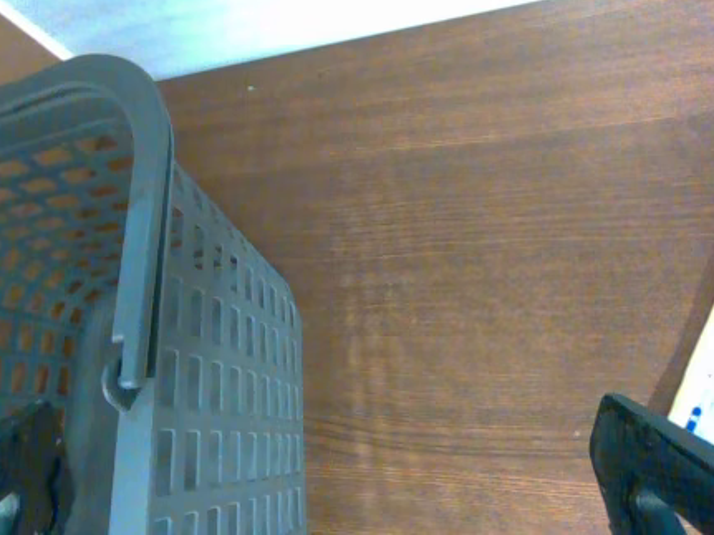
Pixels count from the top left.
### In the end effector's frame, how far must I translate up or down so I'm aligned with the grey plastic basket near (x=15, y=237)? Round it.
The up/down move of the end effector in its own frame that lines it up with the grey plastic basket near (x=15, y=237) is 0.12 metres down.

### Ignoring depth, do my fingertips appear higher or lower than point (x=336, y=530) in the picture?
The fingertips are higher in the picture.

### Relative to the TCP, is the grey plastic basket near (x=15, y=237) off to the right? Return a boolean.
False

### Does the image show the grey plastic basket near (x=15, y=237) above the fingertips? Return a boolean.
True.

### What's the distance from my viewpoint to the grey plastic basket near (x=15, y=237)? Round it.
The camera is 0.44 metres from the grey plastic basket near (x=15, y=237).

